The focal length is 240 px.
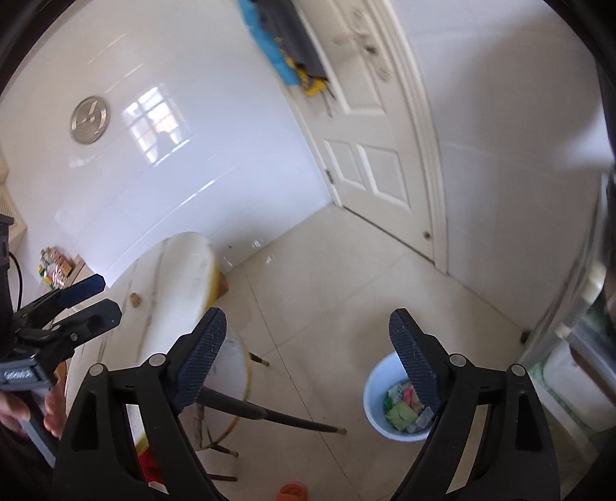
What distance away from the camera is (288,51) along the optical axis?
24.73 inches

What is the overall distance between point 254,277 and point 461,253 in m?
1.142

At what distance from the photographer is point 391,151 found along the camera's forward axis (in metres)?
0.774

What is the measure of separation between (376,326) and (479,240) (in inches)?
20.11

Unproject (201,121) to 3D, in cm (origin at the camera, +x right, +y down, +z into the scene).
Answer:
(-58.6, -70.5, 108.8)

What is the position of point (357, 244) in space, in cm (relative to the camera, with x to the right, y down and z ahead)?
(27.6, -2.6, 126.9)

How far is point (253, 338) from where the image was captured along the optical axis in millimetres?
1089

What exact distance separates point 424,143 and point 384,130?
7.47 inches

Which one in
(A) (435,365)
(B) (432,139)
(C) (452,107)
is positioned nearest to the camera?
(A) (435,365)

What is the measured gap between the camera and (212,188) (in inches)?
50.80

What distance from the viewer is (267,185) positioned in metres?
1.431

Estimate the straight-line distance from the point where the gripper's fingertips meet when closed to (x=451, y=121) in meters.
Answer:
0.603

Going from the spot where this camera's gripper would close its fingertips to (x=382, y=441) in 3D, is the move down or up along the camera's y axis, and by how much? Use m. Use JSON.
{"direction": "down", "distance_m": 0.581}

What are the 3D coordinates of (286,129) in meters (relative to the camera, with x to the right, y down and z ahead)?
(-0.126, -0.726, 1.314)

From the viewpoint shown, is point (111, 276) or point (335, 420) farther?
point (111, 276)

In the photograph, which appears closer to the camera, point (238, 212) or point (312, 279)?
point (312, 279)

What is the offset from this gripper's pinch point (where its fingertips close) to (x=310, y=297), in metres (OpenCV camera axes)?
(0.016, 0.197, 1.012)

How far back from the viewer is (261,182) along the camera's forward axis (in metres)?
1.406

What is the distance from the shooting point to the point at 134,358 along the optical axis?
0.814 feet

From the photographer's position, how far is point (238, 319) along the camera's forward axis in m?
1.225

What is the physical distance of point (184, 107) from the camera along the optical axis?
3.296 ft

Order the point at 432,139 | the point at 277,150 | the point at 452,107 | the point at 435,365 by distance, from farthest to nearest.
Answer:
the point at 277,150 → the point at 432,139 → the point at 452,107 → the point at 435,365

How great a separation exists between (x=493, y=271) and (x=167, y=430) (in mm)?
876

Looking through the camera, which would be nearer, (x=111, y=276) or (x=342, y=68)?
(x=342, y=68)

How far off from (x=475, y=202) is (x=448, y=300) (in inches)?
17.33

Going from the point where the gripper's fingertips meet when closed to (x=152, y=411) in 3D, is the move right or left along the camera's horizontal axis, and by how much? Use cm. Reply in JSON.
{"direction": "left", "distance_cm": 4.5}

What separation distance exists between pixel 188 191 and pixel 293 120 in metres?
0.761
